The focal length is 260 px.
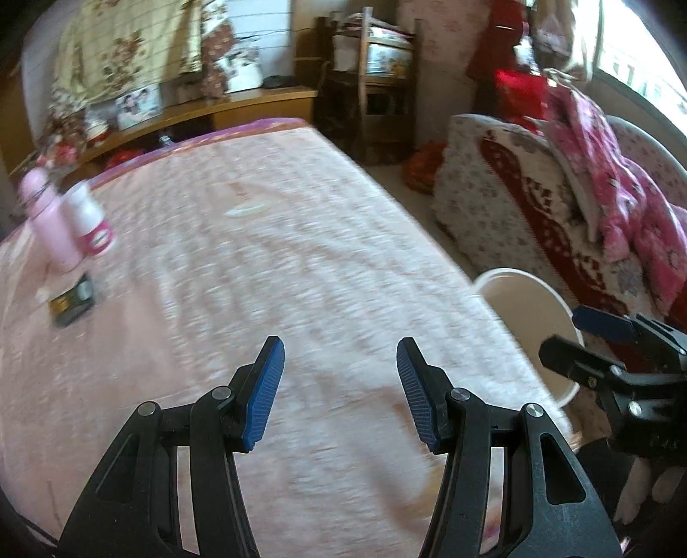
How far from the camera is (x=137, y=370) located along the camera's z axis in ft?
0.58

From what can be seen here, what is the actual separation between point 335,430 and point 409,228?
252mm

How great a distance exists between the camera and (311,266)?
27.2 cm

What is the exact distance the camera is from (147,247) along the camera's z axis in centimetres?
27.6

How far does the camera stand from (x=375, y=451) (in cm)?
16.2

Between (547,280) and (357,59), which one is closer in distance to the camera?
(547,280)

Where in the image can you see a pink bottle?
(50, 219)

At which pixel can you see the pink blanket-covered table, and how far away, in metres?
(258, 266), 0.267 metres

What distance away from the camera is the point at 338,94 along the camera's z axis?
3.990 ft

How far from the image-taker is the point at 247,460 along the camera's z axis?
149 mm

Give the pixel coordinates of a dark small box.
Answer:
(73, 303)

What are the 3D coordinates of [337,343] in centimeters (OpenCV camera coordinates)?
(-0.2, 5.3, 21.8)

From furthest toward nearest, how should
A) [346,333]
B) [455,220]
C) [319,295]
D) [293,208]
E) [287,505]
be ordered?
[455,220], [293,208], [319,295], [346,333], [287,505]

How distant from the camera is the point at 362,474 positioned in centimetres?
15.0

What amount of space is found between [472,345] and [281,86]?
62.56 inches

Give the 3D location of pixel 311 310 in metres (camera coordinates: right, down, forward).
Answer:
(-0.026, 0.027, 0.238)

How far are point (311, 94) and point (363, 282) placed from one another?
1315 millimetres

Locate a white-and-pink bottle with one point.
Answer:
[88, 219]

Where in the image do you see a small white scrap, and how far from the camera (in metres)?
(245,211), 0.327 metres

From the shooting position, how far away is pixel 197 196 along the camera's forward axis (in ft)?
1.15

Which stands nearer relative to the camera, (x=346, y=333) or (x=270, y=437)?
(x=270, y=437)

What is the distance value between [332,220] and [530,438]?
0.31m

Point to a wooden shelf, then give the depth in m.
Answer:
[369, 82], 1.056 m
